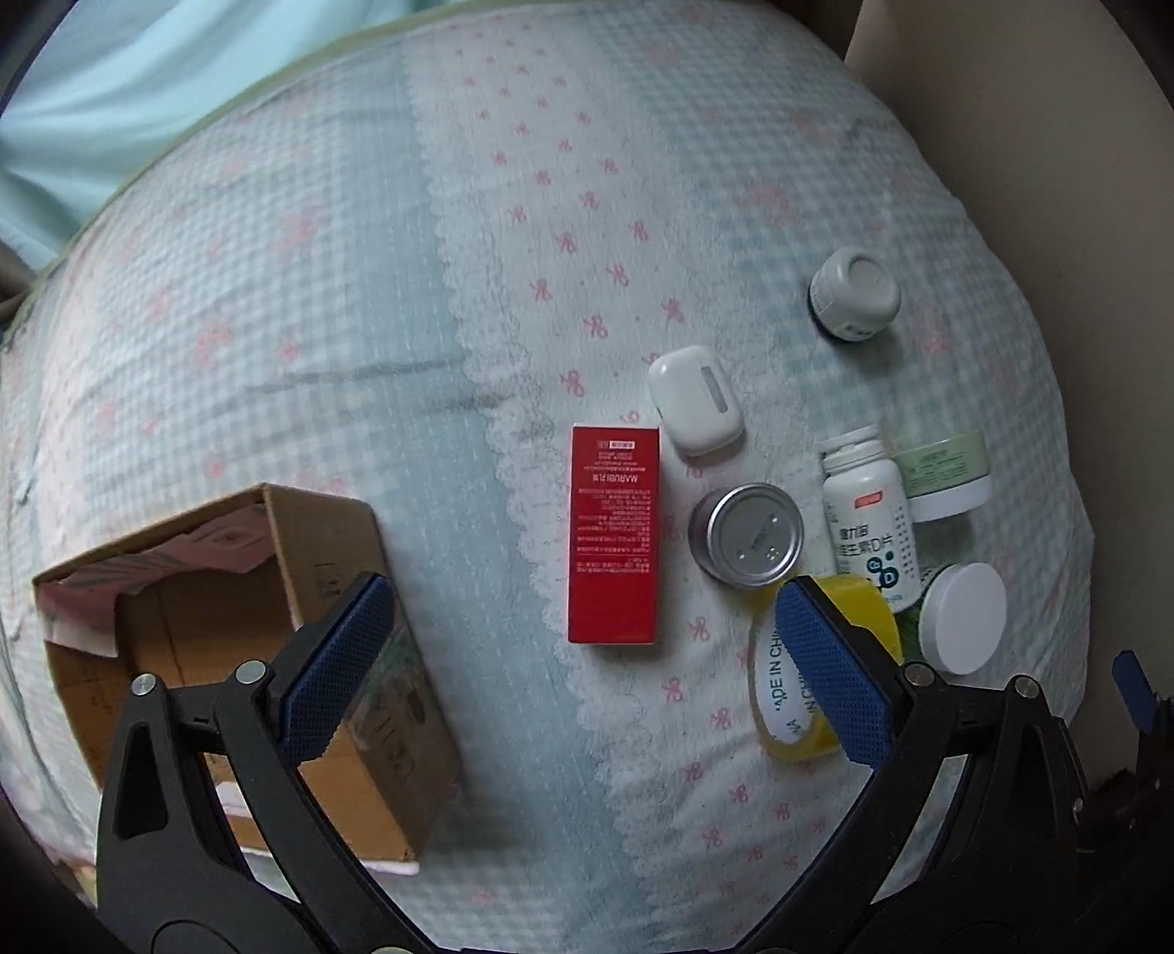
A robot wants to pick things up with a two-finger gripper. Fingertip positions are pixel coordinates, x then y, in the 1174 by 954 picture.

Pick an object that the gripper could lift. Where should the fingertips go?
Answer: [[730, 603], [746, 468]]

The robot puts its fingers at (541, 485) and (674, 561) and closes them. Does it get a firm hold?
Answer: Yes

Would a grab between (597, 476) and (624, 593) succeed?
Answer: No

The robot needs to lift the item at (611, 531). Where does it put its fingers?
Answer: [[550, 533], [671, 536]]

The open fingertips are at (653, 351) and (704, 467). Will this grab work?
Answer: Yes

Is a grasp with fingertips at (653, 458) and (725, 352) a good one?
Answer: No

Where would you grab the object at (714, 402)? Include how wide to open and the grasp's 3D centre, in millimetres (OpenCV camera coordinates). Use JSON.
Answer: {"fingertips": [[627, 360], [755, 445]], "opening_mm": 86, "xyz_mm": [59, -26, 245]}

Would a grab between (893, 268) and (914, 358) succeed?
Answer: No

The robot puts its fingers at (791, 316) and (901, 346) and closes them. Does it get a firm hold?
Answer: Yes

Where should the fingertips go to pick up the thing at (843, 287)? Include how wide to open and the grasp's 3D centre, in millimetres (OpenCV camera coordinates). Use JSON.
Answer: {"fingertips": [[808, 257], [881, 349]], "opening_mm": 77, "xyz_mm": [168, -95, 246]}

